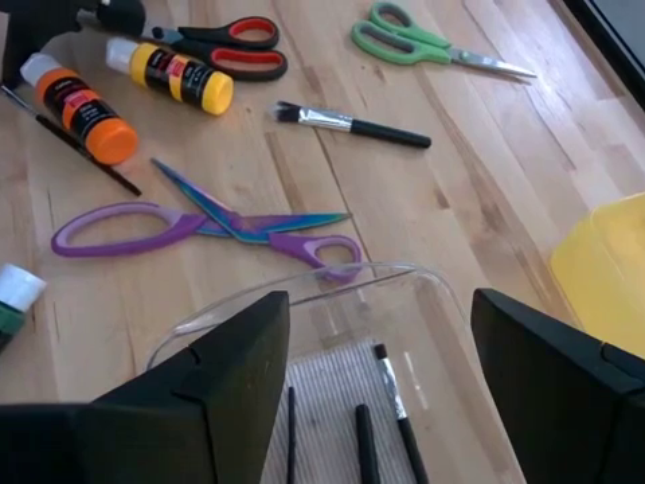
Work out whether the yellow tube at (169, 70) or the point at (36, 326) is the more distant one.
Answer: the yellow tube at (169, 70)
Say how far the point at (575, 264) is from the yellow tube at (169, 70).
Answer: 35.1 cm
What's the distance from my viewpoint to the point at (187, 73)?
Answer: 35.3 cm
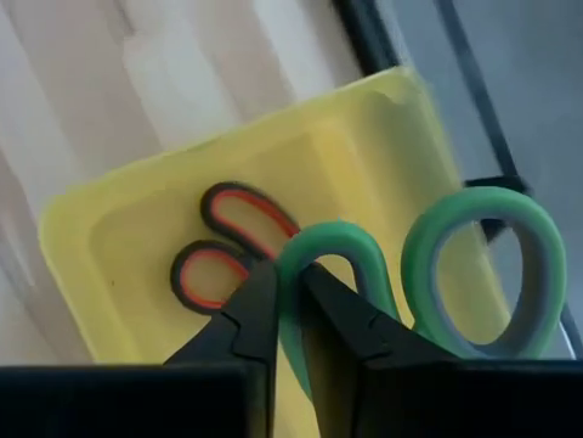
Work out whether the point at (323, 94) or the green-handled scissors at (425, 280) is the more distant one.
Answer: the point at (323, 94)
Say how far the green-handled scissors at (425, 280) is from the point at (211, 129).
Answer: 15.8 cm
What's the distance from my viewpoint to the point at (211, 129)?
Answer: 22.6 cm
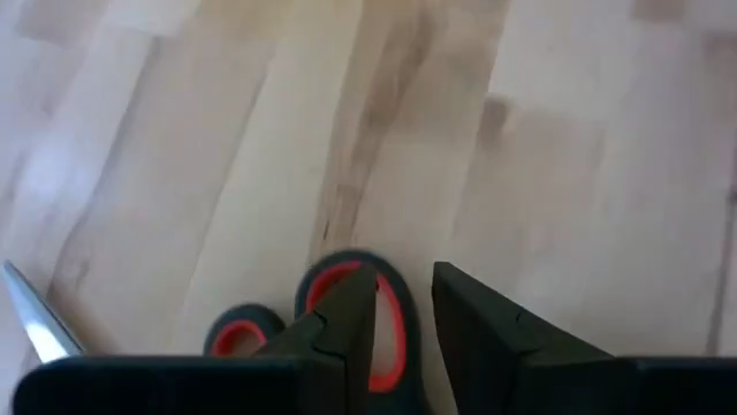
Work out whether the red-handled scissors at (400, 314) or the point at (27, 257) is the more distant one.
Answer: the point at (27, 257)
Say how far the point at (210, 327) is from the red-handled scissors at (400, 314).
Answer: 6.9 cm
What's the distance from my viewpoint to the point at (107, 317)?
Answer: 13.9 cm
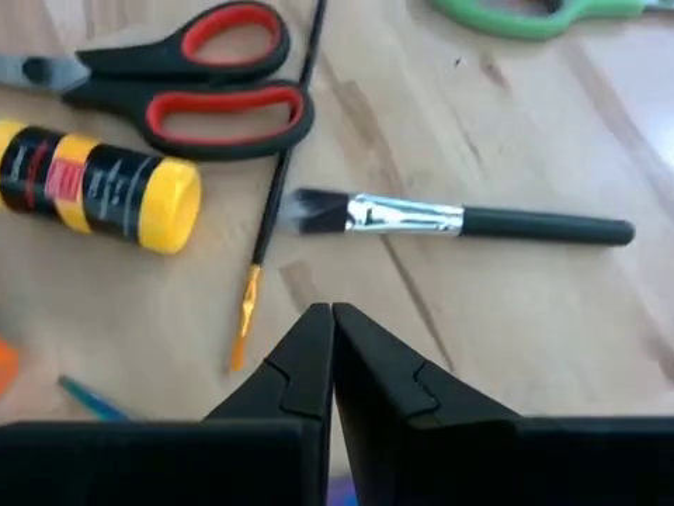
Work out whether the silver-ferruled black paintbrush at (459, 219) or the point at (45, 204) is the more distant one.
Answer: the silver-ferruled black paintbrush at (459, 219)
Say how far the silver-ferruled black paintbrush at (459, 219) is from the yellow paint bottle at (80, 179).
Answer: 14.1 cm
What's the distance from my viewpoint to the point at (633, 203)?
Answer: 20.9 cm
